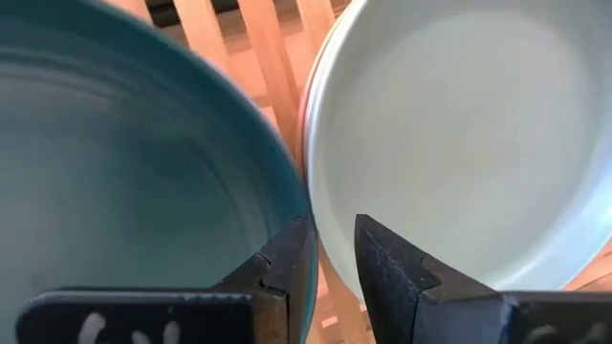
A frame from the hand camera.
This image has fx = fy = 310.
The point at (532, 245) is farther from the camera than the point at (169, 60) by 7.9 cm.
